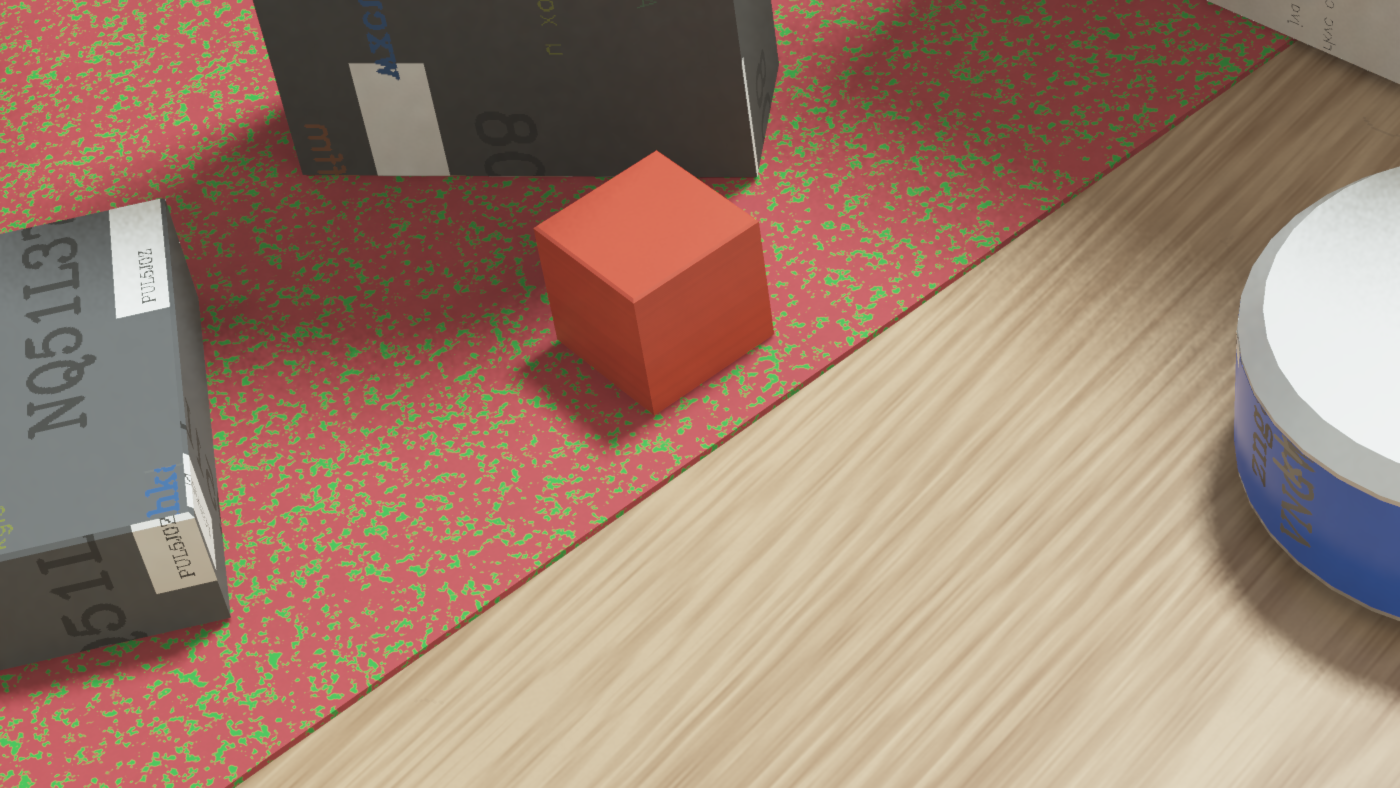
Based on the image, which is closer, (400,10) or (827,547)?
(827,547)

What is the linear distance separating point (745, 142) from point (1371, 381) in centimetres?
14.4

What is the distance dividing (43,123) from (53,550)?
0.498 ft

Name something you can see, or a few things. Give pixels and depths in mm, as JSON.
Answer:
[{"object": "block", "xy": [656, 281], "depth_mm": 474}]

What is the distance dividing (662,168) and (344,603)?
97mm

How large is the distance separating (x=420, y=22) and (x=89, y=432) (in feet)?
0.344

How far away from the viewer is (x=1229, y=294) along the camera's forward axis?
1.636 feet

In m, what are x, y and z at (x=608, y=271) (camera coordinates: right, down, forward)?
(-0.016, -0.021, 0.478)

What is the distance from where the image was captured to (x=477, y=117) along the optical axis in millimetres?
533

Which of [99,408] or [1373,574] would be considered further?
[99,408]

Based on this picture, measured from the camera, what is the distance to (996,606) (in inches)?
17.86

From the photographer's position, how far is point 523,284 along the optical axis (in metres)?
0.521

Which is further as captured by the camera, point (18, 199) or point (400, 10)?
point (18, 199)

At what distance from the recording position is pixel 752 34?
525mm

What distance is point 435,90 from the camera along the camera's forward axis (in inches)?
20.84

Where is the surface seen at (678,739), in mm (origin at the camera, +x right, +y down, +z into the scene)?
(-3, 55, 442)

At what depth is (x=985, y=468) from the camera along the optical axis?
476mm

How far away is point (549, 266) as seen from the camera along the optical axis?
49.2 cm
